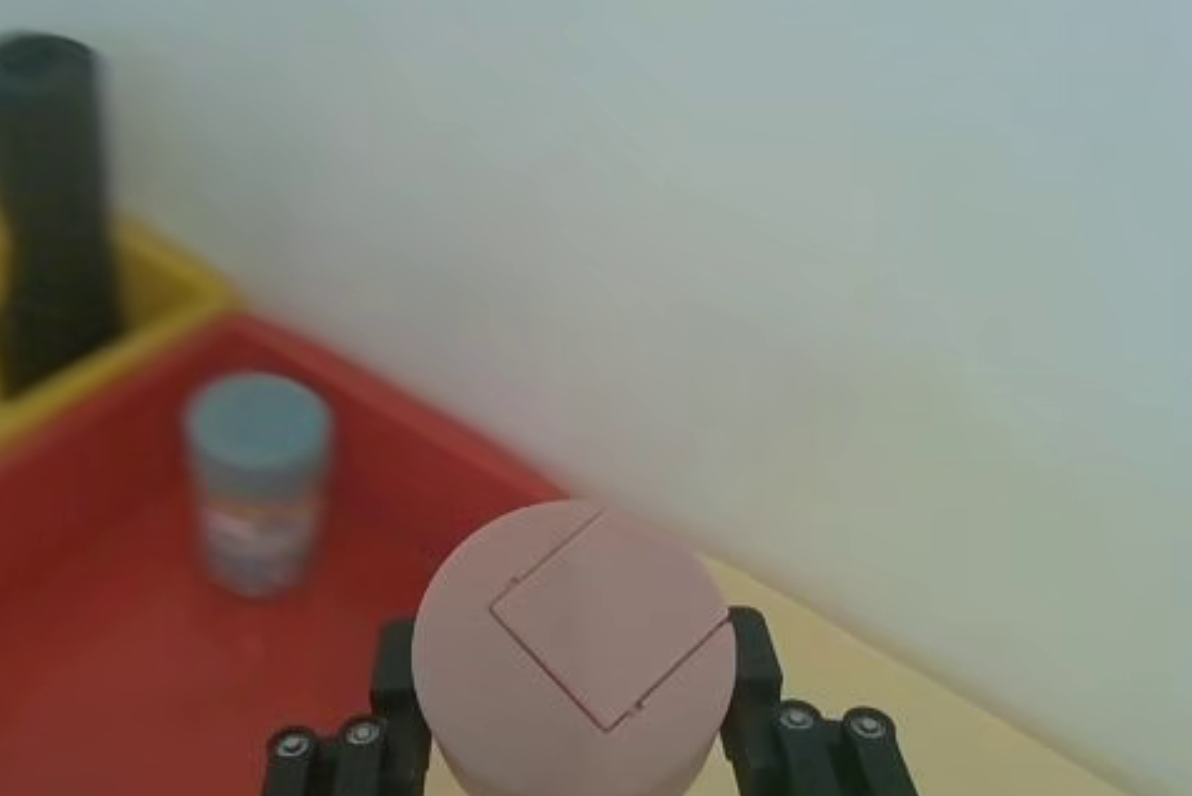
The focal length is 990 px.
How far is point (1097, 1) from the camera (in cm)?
22.7
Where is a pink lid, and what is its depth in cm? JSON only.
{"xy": [570, 644], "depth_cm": 15.5}
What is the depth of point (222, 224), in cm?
43.0
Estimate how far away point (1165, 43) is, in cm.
22.3
